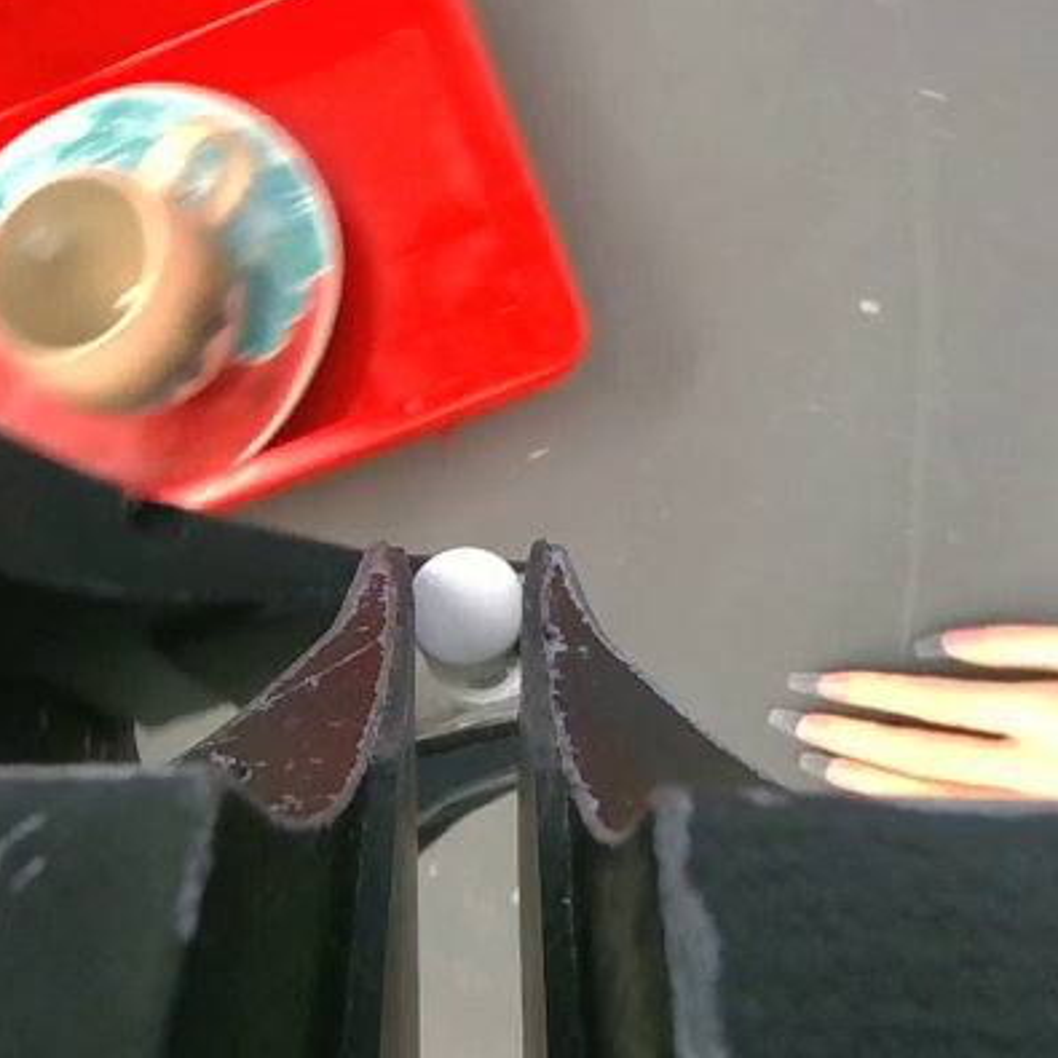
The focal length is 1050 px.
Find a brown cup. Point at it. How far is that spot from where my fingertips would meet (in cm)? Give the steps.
Where the fingertips would meet: pixel (479, 566), depth ≈ 14.9 cm
Brown cup: pixel (105, 287), depth ≈ 46.3 cm
Ahead = object depth - fingertip depth = 46.3 - 14.9 = 31.4 cm
Right of the fingertips ≈ -17.3 cm
Down from the fingertips ≈ -8.0 cm
Distance = sqrt(ahead^2 + right^2 + down^2) = sqrt(31.4^2 + (-17.3)^2 + (-8.0)^2) = 36.7 cm
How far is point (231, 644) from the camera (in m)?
0.155
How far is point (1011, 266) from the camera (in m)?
0.457
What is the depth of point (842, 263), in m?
0.471
